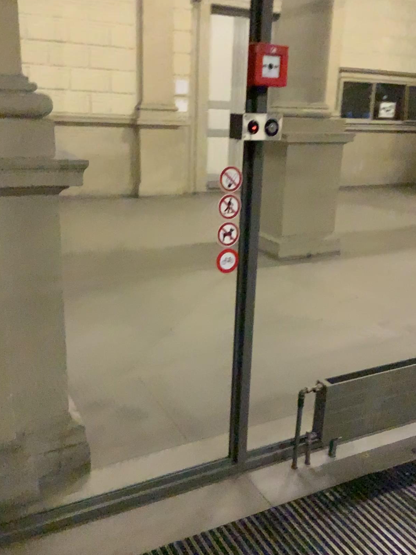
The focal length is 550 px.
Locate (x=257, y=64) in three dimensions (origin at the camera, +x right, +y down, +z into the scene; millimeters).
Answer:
(171, -735, 1884)

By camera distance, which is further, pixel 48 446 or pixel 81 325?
pixel 81 325

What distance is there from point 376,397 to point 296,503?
2.11 ft

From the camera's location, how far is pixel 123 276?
5003 millimetres

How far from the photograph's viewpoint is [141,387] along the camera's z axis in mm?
3124

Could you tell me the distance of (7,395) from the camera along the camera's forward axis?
2142 millimetres

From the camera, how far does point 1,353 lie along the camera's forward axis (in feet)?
6.85

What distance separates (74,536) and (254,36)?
189 cm

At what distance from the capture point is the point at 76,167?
6.66 ft

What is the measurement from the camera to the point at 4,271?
201 cm

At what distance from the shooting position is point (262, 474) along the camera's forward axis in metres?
2.37

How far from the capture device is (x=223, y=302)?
448 centimetres

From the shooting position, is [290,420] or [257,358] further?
[257,358]

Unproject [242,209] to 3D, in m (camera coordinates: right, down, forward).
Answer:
(0.13, -0.26, 2.07)

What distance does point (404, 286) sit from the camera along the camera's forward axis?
4.97 m

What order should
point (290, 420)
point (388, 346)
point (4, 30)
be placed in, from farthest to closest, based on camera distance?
point (388, 346), point (290, 420), point (4, 30)

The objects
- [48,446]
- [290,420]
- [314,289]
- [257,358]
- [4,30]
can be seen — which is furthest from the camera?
[314,289]

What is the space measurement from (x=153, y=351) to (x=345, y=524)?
178 centimetres

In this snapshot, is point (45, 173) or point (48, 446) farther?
point (48, 446)

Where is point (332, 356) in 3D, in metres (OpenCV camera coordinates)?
(0.80, 0.51, 3.53)

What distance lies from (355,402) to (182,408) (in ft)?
3.04

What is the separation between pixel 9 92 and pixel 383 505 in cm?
212

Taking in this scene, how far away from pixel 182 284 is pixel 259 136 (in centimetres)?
302
